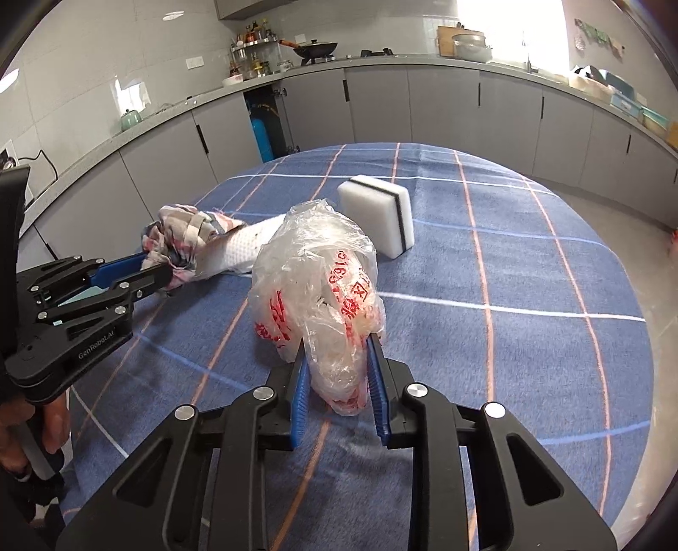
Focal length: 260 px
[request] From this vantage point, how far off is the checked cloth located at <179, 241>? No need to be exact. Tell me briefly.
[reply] About 17 centimetres from the camera.
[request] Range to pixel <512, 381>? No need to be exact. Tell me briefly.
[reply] The depth is 12 centimetres.
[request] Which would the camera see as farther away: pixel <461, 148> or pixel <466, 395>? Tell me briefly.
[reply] Pixel <461, 148> is the more distant one.
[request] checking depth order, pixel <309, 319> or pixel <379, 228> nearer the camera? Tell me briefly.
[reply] Closer: pixel <309, 319>
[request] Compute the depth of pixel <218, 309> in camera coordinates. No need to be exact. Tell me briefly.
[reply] 20 centimetres, roughly.
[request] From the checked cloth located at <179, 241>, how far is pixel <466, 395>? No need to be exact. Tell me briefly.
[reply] Somewhere around 22 centimetres.
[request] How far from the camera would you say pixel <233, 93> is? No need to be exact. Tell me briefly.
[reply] Its depth is about 102 centimetres.
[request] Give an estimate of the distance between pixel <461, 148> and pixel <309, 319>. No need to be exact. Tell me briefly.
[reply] Close to 172 centimetres.
